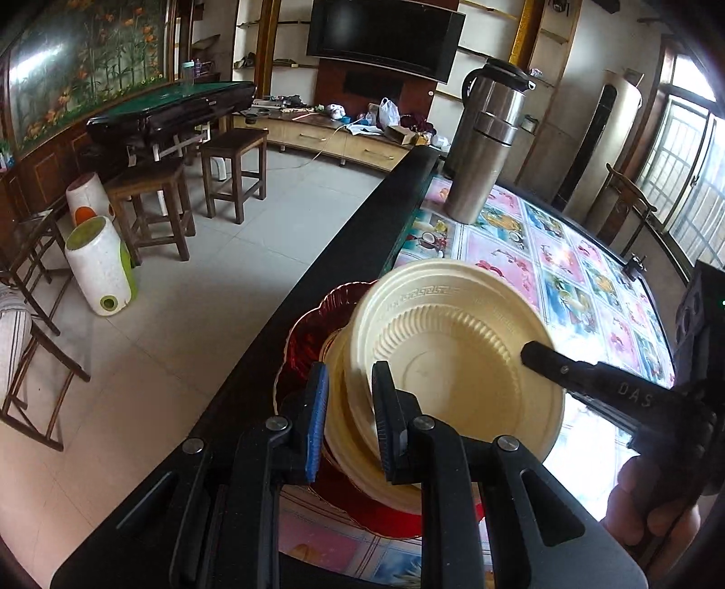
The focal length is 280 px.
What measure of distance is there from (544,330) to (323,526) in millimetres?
196

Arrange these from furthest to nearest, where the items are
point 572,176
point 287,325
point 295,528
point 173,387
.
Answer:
point 572,176
point 173,387
point 287,325
point 295,528

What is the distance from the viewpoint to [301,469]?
0.206ft

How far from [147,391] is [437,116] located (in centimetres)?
273.4

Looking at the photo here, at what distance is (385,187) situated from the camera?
45.4 centimetres

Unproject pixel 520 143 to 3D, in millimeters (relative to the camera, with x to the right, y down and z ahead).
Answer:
(1430, -1268, 1739)

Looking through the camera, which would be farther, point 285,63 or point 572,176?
point 285,63

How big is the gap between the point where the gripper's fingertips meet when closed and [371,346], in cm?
3.1

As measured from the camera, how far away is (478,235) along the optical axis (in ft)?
1.35

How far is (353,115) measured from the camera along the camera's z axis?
2199 mm

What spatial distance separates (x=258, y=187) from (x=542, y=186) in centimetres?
232.2

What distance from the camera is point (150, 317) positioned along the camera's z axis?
3.301 ft

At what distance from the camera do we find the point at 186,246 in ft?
3.97

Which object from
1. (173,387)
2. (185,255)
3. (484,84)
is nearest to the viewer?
(484,84)

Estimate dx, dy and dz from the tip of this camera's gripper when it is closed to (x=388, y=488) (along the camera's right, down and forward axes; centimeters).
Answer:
(1.7, 4.3, -3.8)

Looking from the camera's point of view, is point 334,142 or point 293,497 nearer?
point 293,497

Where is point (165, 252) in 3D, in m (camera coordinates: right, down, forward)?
(-0.977, -0.236, 1.254)

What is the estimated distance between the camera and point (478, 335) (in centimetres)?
17.9

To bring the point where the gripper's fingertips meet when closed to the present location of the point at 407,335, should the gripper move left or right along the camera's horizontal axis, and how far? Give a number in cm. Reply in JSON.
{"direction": "right", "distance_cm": 3.8}

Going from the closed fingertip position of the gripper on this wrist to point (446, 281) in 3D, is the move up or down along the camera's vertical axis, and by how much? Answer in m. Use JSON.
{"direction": "up", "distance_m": 0.044}

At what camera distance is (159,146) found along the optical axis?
121.1cm

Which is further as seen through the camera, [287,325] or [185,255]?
[185,255]

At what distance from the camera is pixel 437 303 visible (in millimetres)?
174

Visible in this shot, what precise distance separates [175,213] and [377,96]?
1985mm

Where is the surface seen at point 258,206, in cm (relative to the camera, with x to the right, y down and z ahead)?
(-55.9, -55.7, 161.2)

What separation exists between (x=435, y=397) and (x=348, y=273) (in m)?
0.17

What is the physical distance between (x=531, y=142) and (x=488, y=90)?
77.21 inches
